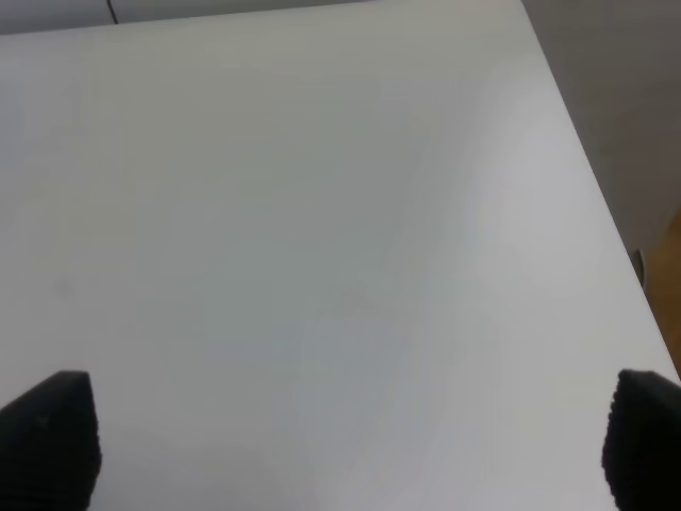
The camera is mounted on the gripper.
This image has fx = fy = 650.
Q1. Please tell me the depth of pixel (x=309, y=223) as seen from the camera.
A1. 466mm

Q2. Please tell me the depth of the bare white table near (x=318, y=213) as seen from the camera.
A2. 472mm

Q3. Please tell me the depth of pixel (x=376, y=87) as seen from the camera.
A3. 564mm

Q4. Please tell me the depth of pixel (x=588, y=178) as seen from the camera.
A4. 492mm

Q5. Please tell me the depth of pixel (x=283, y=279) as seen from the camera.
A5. 435mm

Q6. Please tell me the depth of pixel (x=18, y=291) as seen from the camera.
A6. 431mm

